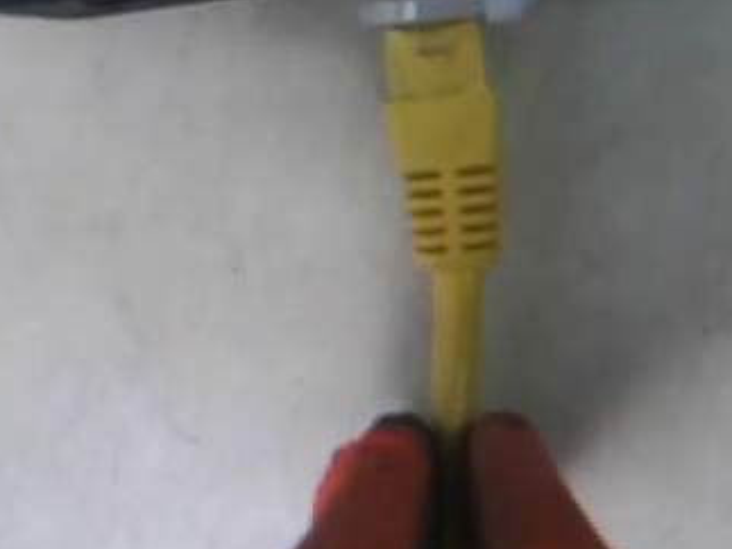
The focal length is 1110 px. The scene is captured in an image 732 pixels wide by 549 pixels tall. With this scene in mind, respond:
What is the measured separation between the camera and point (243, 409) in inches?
5.11

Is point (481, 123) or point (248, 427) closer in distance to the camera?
point (481, 123)

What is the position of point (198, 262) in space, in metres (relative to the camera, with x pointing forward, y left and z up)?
(0.127, 0.019, 0.001)

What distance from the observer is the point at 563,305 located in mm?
126

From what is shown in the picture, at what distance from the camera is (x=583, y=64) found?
4.73 inches

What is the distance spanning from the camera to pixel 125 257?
0.13 metres

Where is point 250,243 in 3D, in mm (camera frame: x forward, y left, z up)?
(126, 13, 3)

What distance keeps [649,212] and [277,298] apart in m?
0.04

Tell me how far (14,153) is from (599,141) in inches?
2.54

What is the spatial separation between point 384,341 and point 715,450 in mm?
40

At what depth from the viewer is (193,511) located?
0.13 metres

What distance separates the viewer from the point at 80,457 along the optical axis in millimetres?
132

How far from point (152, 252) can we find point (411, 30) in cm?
4.2

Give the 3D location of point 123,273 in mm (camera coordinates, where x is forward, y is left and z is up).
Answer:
(128, 27, 0)

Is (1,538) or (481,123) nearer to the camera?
(481,123)

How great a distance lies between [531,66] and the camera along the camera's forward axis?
121 millimetres

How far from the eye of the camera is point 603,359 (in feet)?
0.41

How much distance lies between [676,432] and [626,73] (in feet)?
0.14

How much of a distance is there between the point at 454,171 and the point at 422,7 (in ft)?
0.05

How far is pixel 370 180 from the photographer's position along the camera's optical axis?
0.406ft
